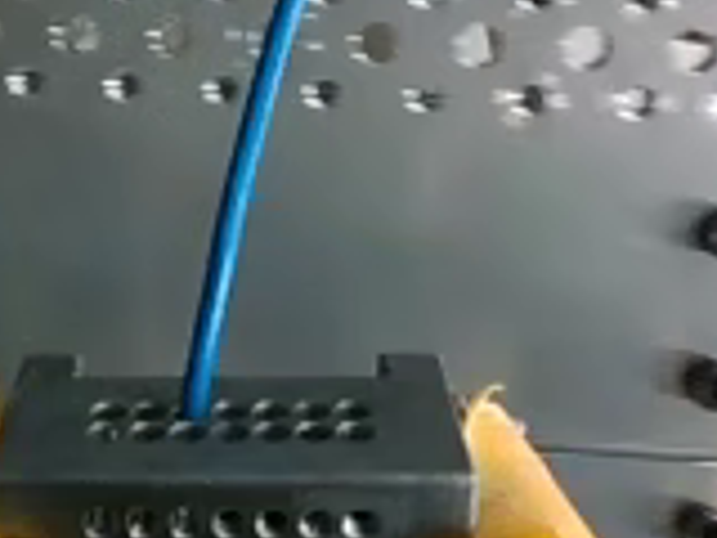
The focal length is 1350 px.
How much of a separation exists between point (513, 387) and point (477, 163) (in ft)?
0.152

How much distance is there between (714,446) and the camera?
281 mm

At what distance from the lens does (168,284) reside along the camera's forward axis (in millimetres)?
274

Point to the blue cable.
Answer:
[262, 105]

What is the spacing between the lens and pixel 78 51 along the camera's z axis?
0.265 metres

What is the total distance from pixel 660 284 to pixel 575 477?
0.141ft

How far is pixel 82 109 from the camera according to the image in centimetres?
26.7

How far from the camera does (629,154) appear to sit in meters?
0.269

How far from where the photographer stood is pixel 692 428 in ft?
0.919

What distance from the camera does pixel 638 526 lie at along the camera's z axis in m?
0.284

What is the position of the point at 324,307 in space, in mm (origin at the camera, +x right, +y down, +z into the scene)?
(-7, 8, 275)

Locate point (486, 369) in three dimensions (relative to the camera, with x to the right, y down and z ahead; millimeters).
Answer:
(26, 20, 278)

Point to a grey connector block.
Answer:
(230, 450)

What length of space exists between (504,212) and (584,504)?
0.063 meters

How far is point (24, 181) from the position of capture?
270 mm

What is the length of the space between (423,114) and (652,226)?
5.0 cm
